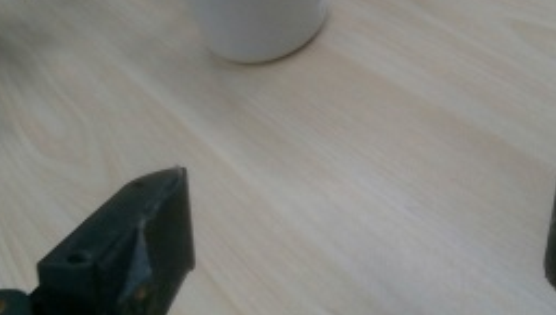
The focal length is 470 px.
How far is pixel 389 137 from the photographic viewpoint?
7.85 inches

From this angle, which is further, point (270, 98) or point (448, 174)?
point (270, 98)

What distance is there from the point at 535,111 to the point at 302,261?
11.4 cm

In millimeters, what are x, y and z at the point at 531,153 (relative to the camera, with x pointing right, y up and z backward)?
(100, 2, -176)

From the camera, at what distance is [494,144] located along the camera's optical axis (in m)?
0.18

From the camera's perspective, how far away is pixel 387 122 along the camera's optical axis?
0.671ft

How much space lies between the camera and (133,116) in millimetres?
253

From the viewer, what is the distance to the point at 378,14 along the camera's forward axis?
9.89 inches

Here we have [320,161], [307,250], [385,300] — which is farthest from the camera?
[320,161]

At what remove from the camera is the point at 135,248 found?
76 mm

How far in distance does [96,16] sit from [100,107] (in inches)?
3.63

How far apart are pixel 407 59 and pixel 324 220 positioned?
0.308ft

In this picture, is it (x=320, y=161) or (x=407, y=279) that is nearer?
(x=407, y=279)

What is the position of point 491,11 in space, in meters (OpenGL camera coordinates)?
(0.109, 0.074, -0.230)

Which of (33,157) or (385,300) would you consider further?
(33,157)

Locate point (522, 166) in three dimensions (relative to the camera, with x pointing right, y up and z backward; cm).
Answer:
(9.5, -0.3, -17.4)

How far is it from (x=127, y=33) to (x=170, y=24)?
28 millimetres

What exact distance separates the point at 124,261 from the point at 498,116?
16.8 cm

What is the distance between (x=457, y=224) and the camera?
0.17 meters

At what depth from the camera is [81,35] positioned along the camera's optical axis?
0.32 metres

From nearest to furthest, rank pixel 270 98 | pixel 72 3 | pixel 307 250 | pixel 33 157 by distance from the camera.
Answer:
pixel 307 250 → pixel 270 98 → pixel 33 157 → pixel 72 3

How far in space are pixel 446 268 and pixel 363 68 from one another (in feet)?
0.36

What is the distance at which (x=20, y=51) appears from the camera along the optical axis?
12.69 inches
